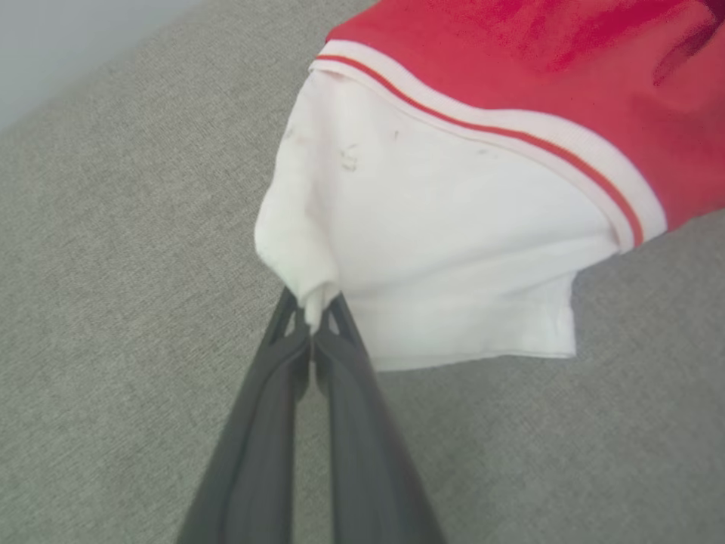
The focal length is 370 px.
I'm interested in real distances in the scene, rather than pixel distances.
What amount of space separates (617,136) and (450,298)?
7.7 cm

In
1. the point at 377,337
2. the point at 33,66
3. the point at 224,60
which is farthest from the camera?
the point at 33,66

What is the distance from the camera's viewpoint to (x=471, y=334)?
131mm

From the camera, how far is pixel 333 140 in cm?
14.0

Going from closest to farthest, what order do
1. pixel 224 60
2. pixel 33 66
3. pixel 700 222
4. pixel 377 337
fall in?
pixel 377 337
pixel 700 222
pixel 224 60
pixel 33 66

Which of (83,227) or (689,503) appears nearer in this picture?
(689,503)

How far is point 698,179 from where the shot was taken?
12.9 centimetres

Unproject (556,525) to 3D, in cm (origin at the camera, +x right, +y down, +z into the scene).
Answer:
(7.0, 9.2, 13.9)

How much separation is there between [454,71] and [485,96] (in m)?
0.017

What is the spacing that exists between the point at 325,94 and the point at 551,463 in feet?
0.550

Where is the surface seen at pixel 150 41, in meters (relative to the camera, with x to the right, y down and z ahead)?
(-0.146, -0.159, 0.233)

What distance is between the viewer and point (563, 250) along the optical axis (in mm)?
133

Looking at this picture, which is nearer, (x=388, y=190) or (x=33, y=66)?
(x=388, y=190)

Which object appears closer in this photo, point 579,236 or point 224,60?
point 579,236

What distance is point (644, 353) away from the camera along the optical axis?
15.5cm

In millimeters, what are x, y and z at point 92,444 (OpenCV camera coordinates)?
(-113, 73, 145)

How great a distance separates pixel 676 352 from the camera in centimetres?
15.5

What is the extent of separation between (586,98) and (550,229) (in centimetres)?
5.0

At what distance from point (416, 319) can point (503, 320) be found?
3.1 cm

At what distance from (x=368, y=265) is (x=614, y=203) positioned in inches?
3.26

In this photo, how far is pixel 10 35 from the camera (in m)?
0.280

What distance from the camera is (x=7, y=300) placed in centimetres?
16.8

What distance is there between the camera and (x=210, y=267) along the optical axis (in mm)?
167
